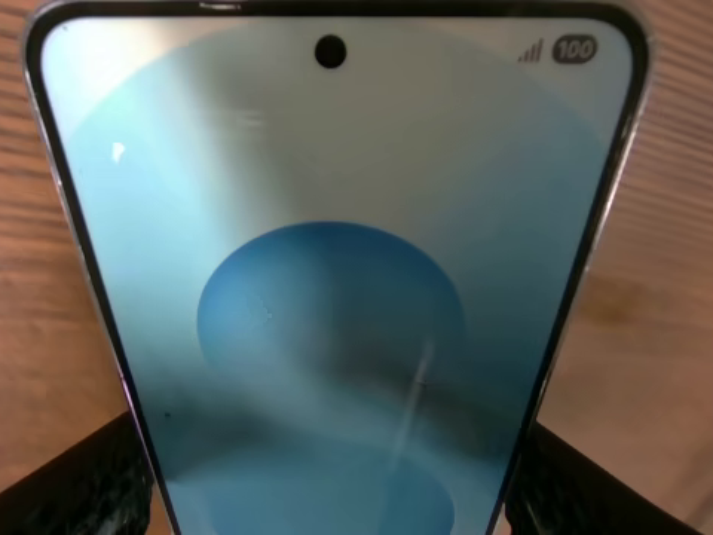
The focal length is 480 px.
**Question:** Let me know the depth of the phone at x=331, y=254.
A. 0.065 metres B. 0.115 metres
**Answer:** A. 0.065 metres

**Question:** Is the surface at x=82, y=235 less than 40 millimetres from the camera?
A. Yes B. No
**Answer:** B. No

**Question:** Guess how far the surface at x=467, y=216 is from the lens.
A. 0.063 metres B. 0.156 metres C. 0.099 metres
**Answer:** A. 0.063 metres

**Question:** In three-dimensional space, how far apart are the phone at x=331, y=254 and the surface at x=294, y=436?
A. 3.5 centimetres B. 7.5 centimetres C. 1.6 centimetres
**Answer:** A. 3.5 centimetres

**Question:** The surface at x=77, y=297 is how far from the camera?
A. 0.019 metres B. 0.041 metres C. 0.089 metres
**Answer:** C. 0.089 metres

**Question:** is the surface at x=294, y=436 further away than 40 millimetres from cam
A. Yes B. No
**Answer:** A. Yes

